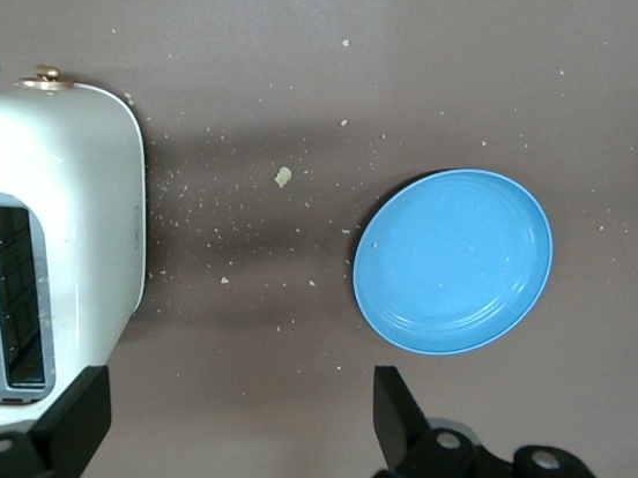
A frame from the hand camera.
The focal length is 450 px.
[request] Teleop here, how wide is the blue plate so I can set the jaws? Reply in plain English.
[reply] Approximately 19.8 cm.
[request] The toaster or the blue plate: which one is farther away from the camera? Reply in plain English.
[reply] My answer is the blue plate.
[request] Distance of the blue plate at [454, 258] relative to the toaster at [35, 163]? Reply in plain English.
[reply] It's about 38.7 cm.
